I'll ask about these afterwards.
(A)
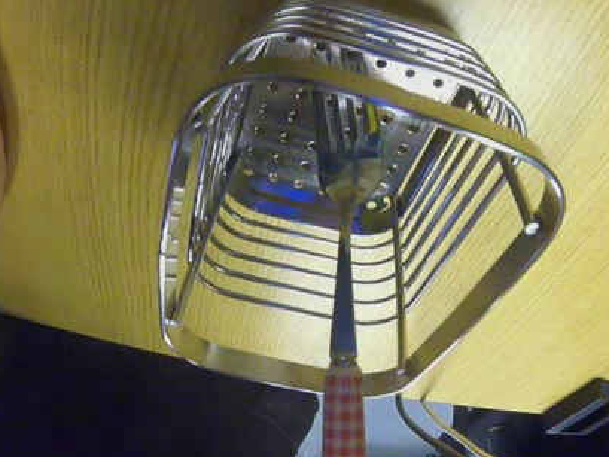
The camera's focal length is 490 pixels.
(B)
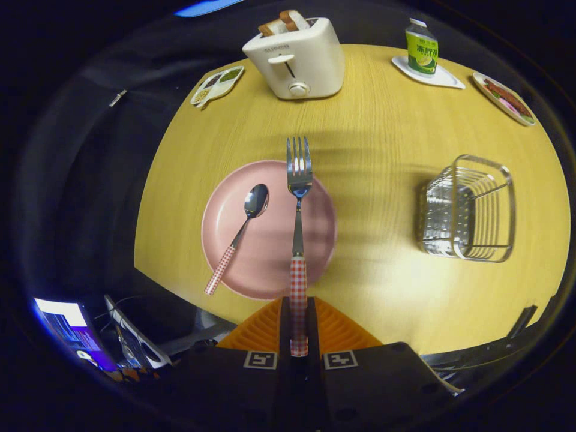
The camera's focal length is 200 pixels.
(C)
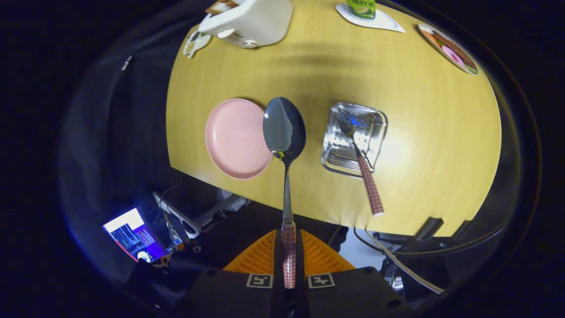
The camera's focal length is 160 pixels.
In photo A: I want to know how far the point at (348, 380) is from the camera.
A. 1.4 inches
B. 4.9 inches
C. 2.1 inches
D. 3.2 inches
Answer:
B. 4.9 inches
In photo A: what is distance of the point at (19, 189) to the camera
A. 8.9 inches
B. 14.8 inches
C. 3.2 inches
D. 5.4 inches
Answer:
A. 8.9 inches
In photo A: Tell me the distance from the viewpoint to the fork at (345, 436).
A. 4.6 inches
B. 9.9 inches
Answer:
A. 4.6 inches
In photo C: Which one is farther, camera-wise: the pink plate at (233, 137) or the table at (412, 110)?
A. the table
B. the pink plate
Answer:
B. the pink plate
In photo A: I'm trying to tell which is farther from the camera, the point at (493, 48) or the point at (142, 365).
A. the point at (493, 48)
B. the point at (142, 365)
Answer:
B. the point at (142, 365)
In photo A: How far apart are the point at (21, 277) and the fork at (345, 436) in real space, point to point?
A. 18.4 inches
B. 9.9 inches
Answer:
B. 9.9 inches
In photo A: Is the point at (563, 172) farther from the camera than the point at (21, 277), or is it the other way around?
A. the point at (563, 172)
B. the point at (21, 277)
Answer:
B. the point at (21, 277)
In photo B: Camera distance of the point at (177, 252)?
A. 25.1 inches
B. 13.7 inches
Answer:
B. 13.7 inches
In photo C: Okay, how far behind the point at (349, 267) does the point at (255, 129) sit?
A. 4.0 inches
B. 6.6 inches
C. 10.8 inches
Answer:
C. 10.8 inches
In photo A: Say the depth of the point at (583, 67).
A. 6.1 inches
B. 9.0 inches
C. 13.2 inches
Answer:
A. 6.1 inches
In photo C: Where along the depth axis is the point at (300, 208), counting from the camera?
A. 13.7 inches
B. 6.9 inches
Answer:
A. 13.7 inches
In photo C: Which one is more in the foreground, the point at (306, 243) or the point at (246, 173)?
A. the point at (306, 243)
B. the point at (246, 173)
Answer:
A. the point at (306, 243)
